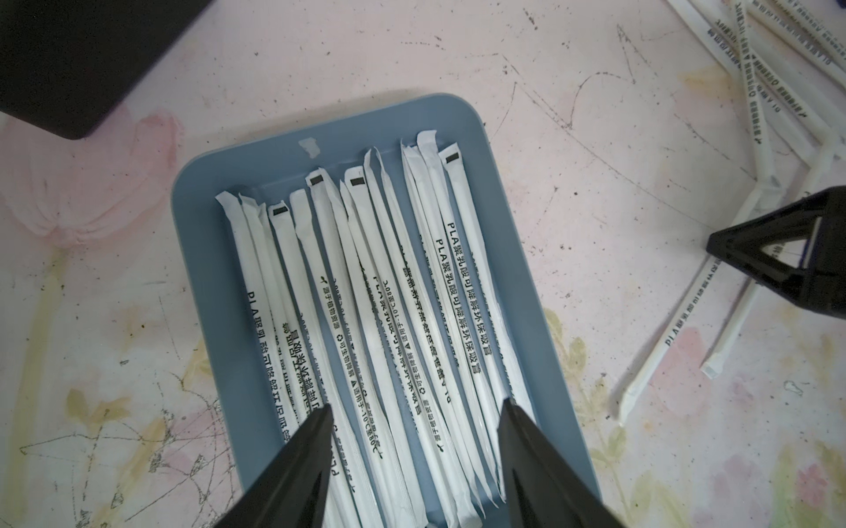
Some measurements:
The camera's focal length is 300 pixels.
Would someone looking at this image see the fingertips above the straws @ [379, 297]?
no

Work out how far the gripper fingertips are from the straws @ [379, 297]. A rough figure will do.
109 mm

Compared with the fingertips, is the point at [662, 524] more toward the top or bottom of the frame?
bottom

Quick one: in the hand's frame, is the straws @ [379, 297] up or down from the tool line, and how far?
down 23 mm

